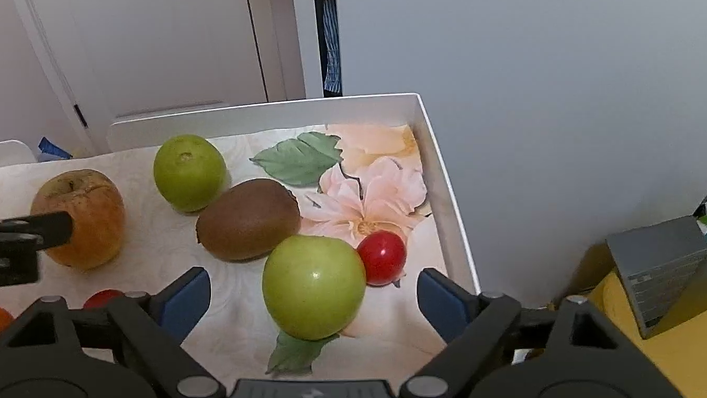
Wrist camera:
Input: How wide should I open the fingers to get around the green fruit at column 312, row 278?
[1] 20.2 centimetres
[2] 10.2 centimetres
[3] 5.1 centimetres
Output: 3
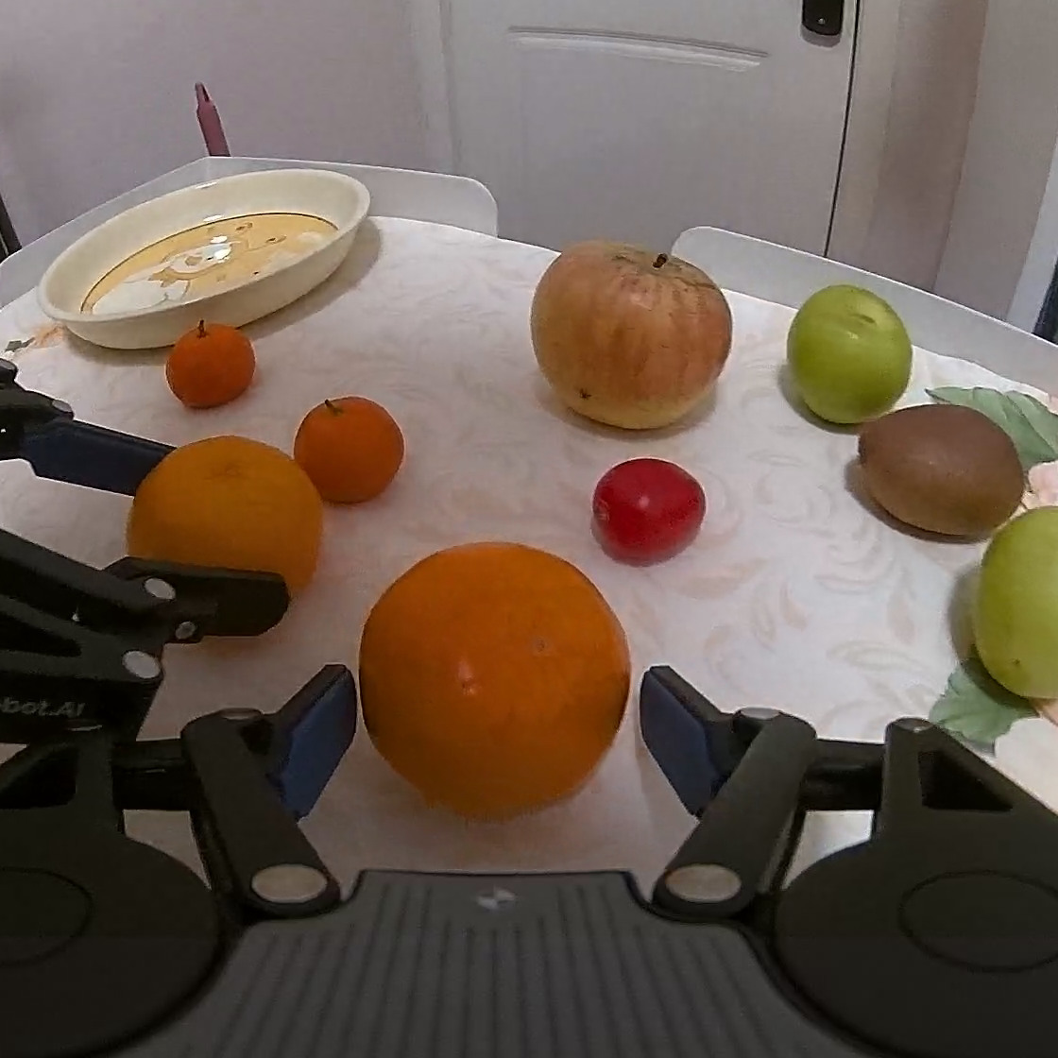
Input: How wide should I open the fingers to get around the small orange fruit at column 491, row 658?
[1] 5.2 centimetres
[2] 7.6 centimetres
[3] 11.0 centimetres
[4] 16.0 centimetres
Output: 1
